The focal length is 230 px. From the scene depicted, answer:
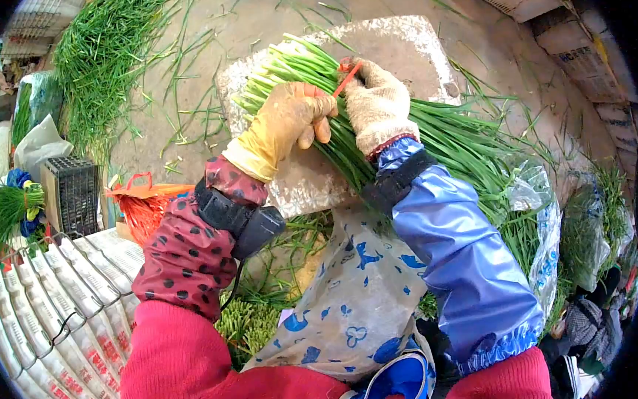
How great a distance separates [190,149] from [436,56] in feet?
2.54

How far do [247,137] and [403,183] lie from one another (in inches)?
6.77

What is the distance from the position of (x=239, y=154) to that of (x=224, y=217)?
66mm

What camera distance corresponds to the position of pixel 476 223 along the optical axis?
0.18 metres

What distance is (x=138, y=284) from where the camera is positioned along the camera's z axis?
166 mm

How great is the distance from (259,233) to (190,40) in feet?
2.82

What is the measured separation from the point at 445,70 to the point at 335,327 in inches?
17.63

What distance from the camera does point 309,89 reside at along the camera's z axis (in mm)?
242

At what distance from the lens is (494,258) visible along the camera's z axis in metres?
0.16

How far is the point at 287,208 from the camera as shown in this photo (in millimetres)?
401

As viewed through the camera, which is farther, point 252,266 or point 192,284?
point 252,266

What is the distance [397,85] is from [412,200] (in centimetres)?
13.6

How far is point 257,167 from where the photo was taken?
0.712 feet

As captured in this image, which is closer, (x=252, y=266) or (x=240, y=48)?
(x=240, y=48)

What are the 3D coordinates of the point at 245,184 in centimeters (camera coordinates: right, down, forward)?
(-7.2, -1.5, 21.5)

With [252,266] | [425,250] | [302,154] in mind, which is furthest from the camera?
[252,266]

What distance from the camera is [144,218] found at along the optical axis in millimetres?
502

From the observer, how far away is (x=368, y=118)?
0.24 metres

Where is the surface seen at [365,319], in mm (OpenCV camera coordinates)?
(52, 128, 216)

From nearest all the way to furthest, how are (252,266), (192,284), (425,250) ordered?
(192,284) → (425,250) → (252,266)

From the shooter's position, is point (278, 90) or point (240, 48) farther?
point (240, 48)

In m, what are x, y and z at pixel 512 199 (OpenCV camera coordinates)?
(0.488, 0.000, 0.416)

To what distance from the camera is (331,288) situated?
0.29 m
